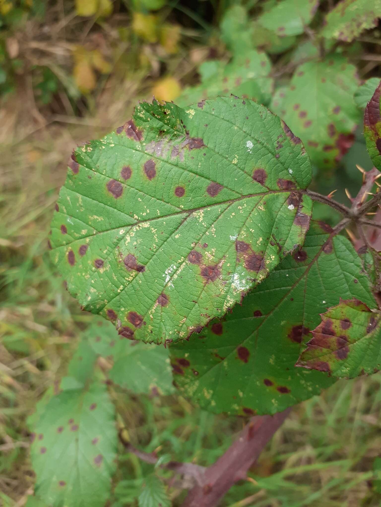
(1) Quick one: depth of the hairy stem at column 329, row 202?
1) 105.1 cm
2) 55.4 cm
3) 15.4 cm
4) 29.2 cm
Solution: 3
(2) Would you say the point at column 367, row 1 or the point at column 247, row 122 is farther from the camera?
1) the point at column 247, row 122
2) the point at column 367, row 1
Solution: 2
(3) Can you measure the hairy stem at column 329, row 202 to the green leaflet at column 179, row 214?
1) 9.0 cm
2) 2.4 cm
3) 17.3 cm
4) 4.6 cm
Solution: 4
(4) distance from camera to the green leaflet at column 179, row 214?
1) 30.0 cm
2) 14.8 cm
Solution: 2
(5) Quick sanity check: the point at column 250, row 121 more than 9 cm out from the camera?
1) Yes
2) No
Solution: 1
(6) Please give distance of the point at column 250, row 121 from the point at column 367, row 1.
1) 3.5 cm
2) 9.6 cm
3) 16.0 cm
4) 5.8 cm
Solution: 2
